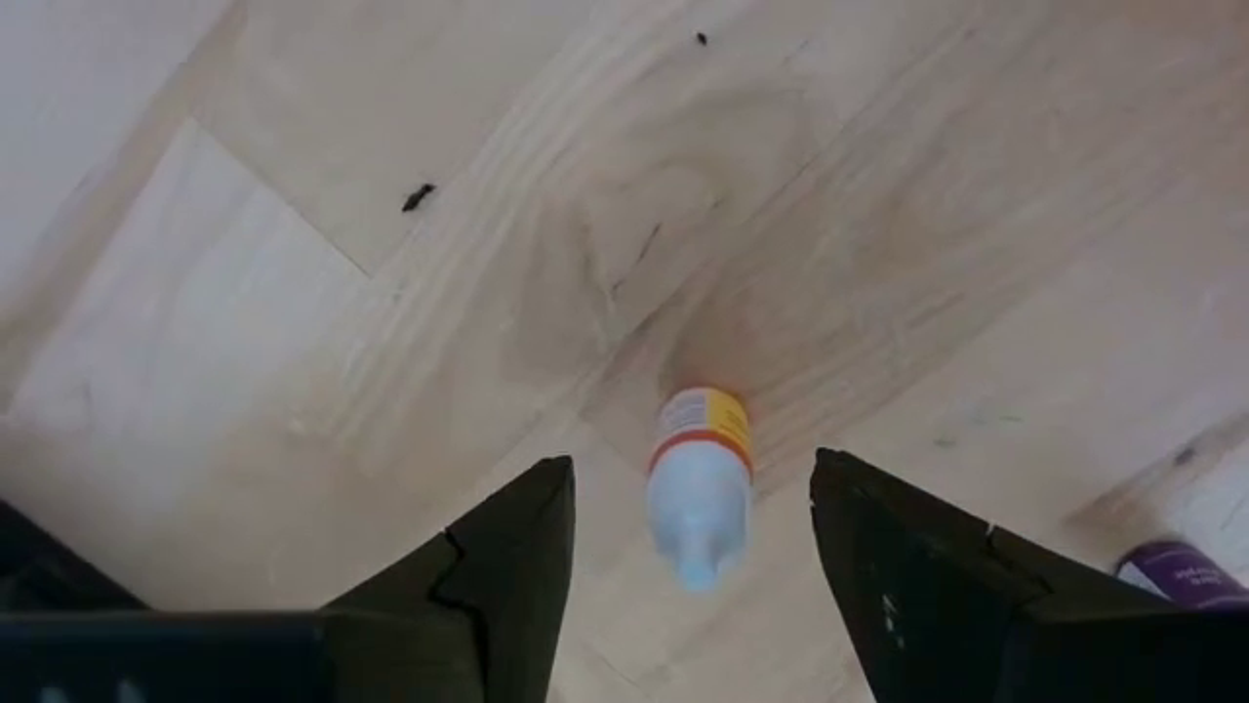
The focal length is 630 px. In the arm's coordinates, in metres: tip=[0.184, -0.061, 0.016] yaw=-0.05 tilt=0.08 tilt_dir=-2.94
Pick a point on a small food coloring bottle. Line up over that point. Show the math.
Small food coloring bottle: pixel (701, 469)
Where the gripper would land: (688, 468)
Gap right in the picture ≈ 0.003 m
Gap up in the picture ≈ 0.000 m
Picture right, in the arm's axes = (cos(yaw), sin(yaw)) = (cos(-0.05), sin(-0.05)) = (0.999, -0.050)
Picture up, in the arm's axes = (-sin(yaw), cos(yaw)) = (0.050, 0.999)
Move = gap right × picture right + gap up × picture up = 0.003 × (0.999, -0.050) + 0.000 × (0.050, 0.999) = (0.003, 0.000) m
Goal = tip + move = (0.184, -0.061) + (0.003, 0.000) = (0.187, -0.061) m
Distance to move = √(0.003² + 0.000²) = 0.003 m
Lined up before the move (within 0.02 m)? 0.003 < 0.02, so yes
